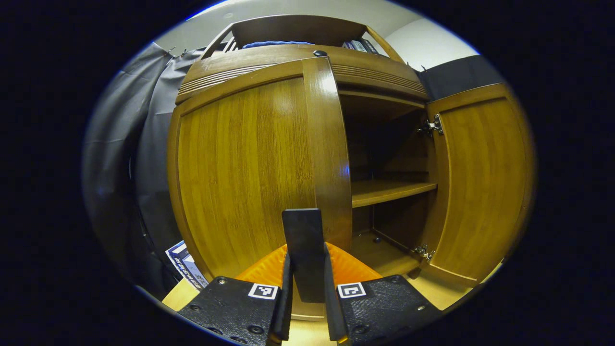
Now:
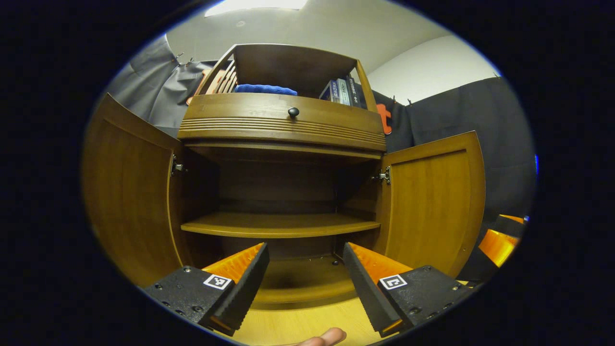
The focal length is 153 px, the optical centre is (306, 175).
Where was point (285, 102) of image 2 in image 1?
[305, 50]
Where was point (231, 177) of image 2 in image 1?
hidden
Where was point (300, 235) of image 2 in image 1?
[354, 204]
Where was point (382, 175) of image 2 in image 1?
[431, 124]
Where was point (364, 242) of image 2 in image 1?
[417, 210]
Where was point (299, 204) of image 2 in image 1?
hidden
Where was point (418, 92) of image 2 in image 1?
[429, 59]
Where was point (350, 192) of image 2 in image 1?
[392, 154]
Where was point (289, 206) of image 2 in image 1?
hidden
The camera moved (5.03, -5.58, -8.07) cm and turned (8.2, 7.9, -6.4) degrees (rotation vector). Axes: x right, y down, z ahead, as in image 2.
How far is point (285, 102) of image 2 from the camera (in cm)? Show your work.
Same point in image 1: (305, 50)
Lens distortion: too large to triangulate
Estimated depth ≈ 32.0 cm
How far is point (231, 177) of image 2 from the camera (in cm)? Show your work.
Same point in image 1: hidden, so can't triangulate
Estimated depth ≈ 57.0 cm
